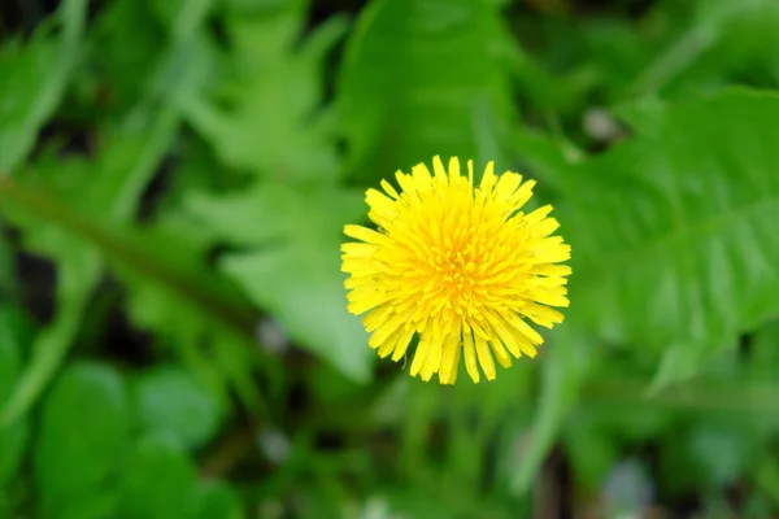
Q: Could a parallel gripper set to 5 cm close around the bright yellow floret? Answer in JSON.
A: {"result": true}
